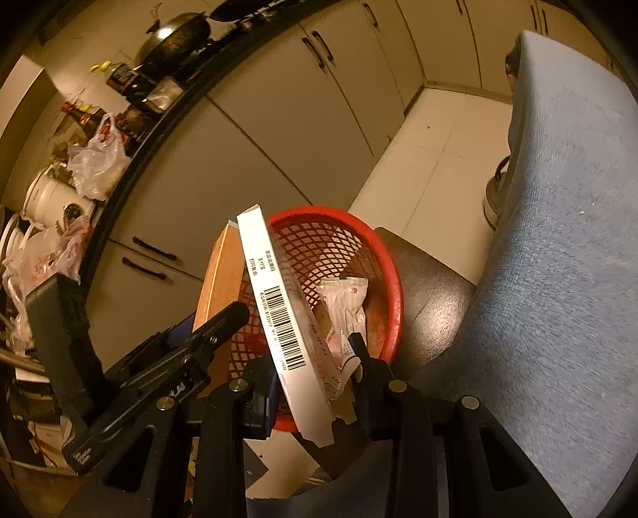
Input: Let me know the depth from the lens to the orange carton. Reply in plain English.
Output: 17.8 cm or so.
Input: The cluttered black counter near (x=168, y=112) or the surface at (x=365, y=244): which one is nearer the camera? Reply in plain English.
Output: The surface at (x=365, y=244) is closer.
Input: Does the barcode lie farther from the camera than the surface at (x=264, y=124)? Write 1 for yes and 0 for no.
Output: 0
